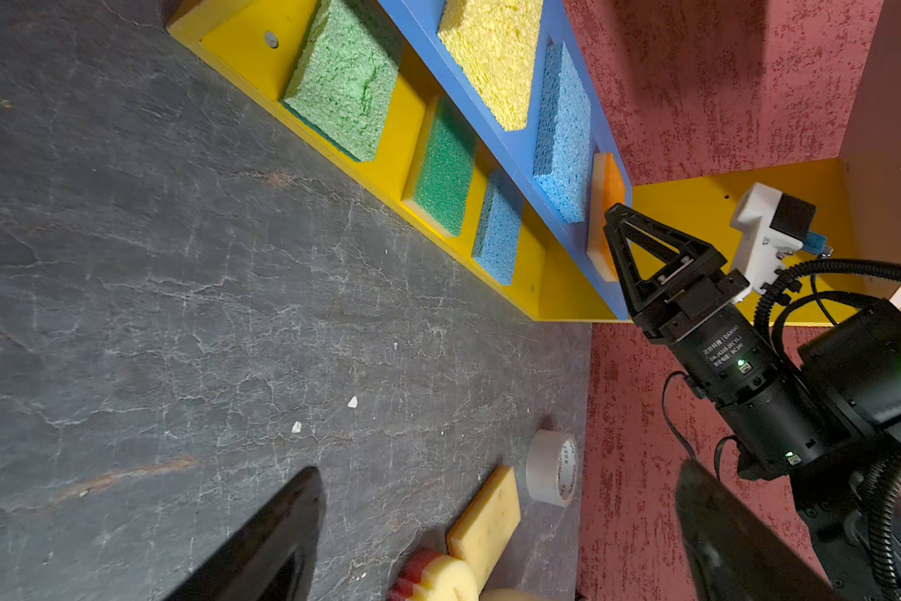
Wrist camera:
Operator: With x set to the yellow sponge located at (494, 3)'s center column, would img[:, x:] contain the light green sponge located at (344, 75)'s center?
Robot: no
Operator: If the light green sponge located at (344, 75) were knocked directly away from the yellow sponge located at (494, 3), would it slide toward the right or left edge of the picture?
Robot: left
